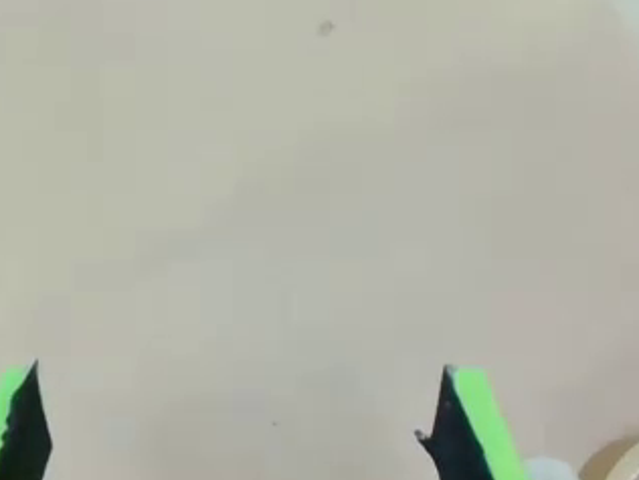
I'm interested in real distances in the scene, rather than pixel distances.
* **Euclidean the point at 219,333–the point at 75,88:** 0.21 m
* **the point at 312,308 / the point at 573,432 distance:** 0.20 m
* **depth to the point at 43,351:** 0.45 m
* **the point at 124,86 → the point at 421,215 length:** 0.23 m
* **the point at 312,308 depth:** 0.47 m
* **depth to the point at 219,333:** 0.46 m
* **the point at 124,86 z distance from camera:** 0.50 m
